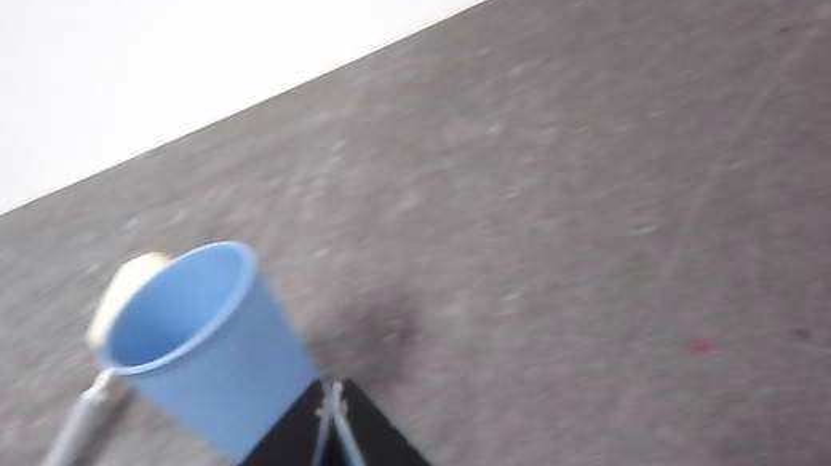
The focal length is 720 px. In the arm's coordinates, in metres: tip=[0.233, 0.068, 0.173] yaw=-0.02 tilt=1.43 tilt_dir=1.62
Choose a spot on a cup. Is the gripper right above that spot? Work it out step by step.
Cup: pixel (200, 340)
Where the gripper would land: below the image
Gap right in the image ≈ -0.086 m
Gap up in the image ≈ 0.134 m
Image right, in the arm's axes = (cos(yaw), sin(yaw)) = (cos(-0.02), sin(-0.02)) = (1.000, -0.020)
Image up, in the arm's axes = (-sin(yaw), cos(yaw)) = (0.020, 1.000)
Move = gap right × image right + gap up × image up = -0.086 × (1.000, -0.020) + 0.134 × (0.020, 1.000) = (-0.083, 0.136) m
Goal = tip + move = (0.233, 0.068) + (-0.083, 0.136) = (0.150, 0.204) m
Length of the move = √((-0.083)² + 0.136²) = 0.159 m
Lined up (within 0.02 m)? 0.159 ≥ 0.02, so no
